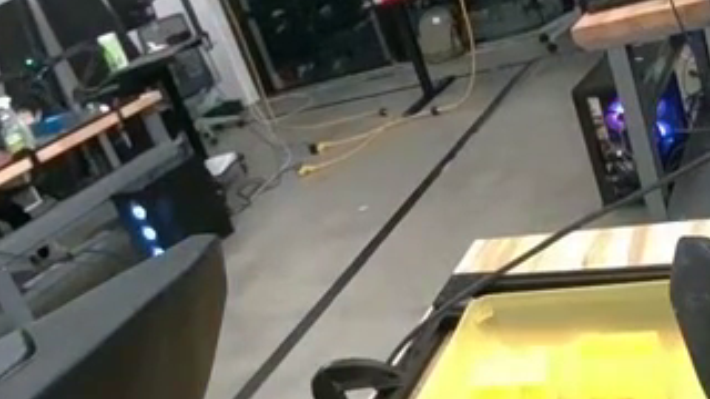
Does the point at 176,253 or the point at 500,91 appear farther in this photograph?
the point at 500,91

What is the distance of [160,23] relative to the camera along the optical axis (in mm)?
4707

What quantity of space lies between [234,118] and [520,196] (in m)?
3.148

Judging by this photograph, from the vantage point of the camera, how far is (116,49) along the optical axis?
4.352 m

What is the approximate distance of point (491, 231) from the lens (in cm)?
281.4

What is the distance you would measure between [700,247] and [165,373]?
73 millimetres

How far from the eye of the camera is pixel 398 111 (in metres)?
4.877

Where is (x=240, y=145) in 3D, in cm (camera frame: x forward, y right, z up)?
(535.8, -83.9, 40.9)

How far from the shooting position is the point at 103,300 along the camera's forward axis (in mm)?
84

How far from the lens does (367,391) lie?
737mm

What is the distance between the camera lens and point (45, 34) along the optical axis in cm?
384.1

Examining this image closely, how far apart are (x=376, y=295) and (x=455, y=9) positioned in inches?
111.01

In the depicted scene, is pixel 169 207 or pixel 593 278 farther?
pixel 169 207

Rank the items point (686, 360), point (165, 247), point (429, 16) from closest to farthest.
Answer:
point (686, 360)
point (165, 247)
point (429, 16)

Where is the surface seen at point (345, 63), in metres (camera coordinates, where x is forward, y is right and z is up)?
(5.505, -0.072, 1.057)

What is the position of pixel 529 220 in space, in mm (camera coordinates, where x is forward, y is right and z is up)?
(2789, 682, -80)

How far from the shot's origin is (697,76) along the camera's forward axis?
268.3cm

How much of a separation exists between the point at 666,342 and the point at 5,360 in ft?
2.079

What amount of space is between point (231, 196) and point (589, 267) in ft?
12.699

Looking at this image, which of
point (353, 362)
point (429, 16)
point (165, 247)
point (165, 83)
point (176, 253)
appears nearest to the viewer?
point (176, 253)

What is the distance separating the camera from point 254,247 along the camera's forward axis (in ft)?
12.111

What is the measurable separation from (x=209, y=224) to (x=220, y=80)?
1937 mm

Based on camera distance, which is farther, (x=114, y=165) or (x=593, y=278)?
(x=114, y=165)
